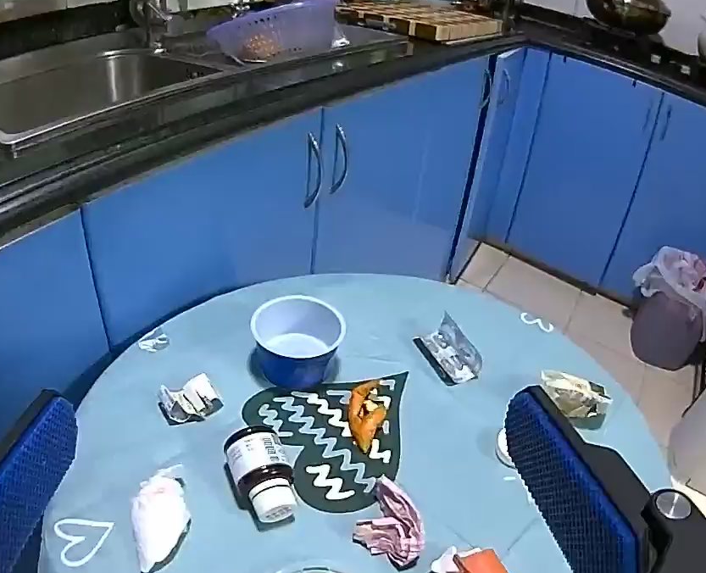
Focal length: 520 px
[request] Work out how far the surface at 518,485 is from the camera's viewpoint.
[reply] around 0.408 m
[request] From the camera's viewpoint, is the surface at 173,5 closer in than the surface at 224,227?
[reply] no
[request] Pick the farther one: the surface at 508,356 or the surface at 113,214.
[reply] the surface at 508,356
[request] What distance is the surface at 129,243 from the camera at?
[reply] around 0.482 m
